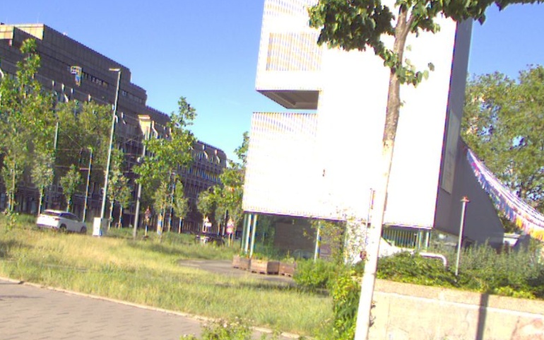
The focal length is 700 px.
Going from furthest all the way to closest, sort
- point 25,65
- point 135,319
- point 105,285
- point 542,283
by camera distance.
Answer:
point 25,65, point 542,283, point 105,285, point 135,319

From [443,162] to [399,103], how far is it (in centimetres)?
2865

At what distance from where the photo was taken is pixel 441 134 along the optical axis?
1296 inches

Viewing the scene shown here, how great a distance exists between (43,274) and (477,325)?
295 inches

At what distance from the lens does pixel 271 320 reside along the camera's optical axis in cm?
1018

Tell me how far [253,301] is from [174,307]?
2.83 m

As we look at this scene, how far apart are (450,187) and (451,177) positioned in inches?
18.5

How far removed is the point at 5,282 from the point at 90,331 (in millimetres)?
4344

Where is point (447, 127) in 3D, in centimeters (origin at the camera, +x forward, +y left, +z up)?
(3355, -784, 177)

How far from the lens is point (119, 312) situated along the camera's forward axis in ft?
31.0

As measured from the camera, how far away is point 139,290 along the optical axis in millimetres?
11403

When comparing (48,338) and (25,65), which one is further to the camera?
(25,65)

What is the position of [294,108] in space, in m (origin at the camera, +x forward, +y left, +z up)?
(40.43, -1.12, 3.26)

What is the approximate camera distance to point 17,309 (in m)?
8.44

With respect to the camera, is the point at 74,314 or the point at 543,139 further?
the point at 543,139

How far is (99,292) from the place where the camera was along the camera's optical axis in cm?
1093

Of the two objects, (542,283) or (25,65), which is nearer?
(542,283)

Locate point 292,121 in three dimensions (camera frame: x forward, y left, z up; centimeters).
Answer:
(3564, -88, 227)

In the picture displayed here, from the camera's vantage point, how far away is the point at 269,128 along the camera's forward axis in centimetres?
3607

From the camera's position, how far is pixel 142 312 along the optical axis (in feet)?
32.3

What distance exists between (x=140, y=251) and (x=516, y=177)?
51.0m

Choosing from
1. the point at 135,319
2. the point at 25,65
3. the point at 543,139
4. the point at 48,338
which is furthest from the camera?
the point at 543,139

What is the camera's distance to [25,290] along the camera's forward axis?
34.5 feet
